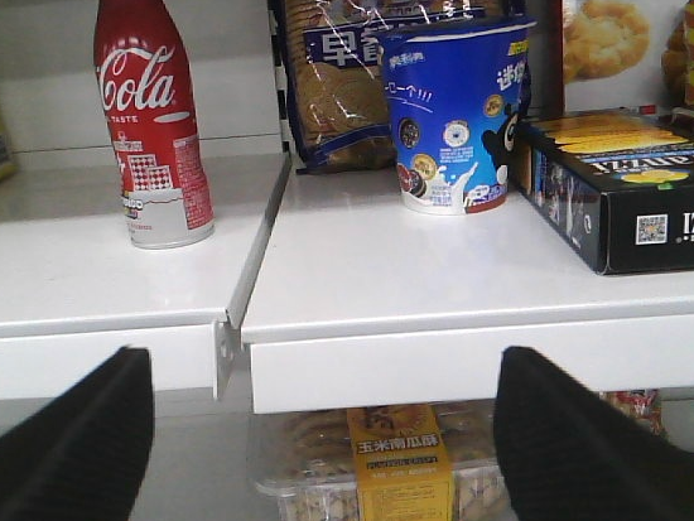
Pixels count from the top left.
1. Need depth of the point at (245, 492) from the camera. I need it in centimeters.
60.5 cm
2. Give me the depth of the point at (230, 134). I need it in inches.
23.7 in
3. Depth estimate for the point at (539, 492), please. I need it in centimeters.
10.3 cm
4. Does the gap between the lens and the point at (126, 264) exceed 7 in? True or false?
True
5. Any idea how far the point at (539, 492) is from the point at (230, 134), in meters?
0.543 m
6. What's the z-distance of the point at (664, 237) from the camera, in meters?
0.276 m
